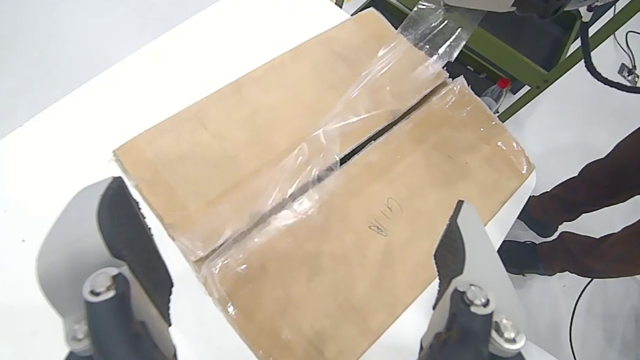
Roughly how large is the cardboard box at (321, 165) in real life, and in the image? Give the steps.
Real span ≈ 24.1 cm
Endpoints: (250, 73), (420, 292)
Span in the image = √((420 − 250)² + (292 − 73)²) = 277 px
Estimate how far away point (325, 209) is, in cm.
25.9
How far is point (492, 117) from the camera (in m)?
0.317
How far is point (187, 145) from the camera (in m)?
0.264
